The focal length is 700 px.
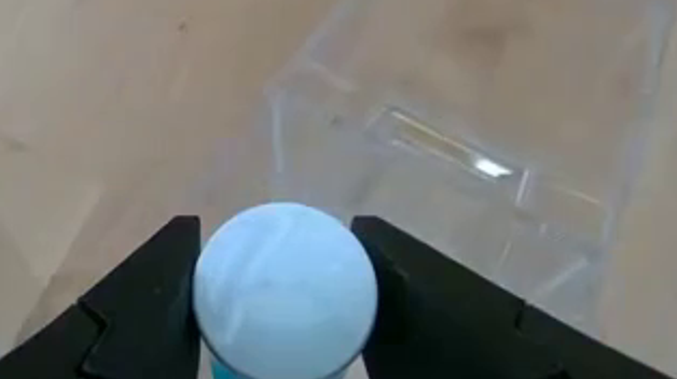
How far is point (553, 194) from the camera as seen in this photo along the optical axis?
0.716 ft

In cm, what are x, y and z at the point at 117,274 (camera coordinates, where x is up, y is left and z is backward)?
(-1.0, 2.6, -8.1)

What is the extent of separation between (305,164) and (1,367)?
159 mm

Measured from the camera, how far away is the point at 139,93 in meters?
0.222

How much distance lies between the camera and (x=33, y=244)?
0.200 meters

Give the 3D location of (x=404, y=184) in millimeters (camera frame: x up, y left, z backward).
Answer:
(2, -19, -216)

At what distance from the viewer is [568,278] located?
0.209m

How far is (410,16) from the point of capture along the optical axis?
0.240 m

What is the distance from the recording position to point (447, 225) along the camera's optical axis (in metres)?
0.212

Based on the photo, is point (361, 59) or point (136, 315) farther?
point (361, 59)

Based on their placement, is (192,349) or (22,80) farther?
(22,80)

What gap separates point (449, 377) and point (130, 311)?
34mm

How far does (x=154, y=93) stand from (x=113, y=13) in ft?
0.122

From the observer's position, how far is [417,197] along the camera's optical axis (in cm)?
21.5

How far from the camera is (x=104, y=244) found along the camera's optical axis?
0.202 meters

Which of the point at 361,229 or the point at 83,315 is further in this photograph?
the point at 361,229

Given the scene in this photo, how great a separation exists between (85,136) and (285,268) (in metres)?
0.149

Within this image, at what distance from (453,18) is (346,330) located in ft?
0.574

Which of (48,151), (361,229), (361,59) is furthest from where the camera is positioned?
(361,59)

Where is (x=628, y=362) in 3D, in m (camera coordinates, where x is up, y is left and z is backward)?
(-0.015, -0.026, -0.070)

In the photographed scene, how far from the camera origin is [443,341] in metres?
0.078

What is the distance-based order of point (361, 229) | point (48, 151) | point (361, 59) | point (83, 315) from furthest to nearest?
point (361, 59), point (48, 151), point (361, 229), point (83, 315)

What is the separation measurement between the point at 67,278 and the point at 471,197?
0.120m
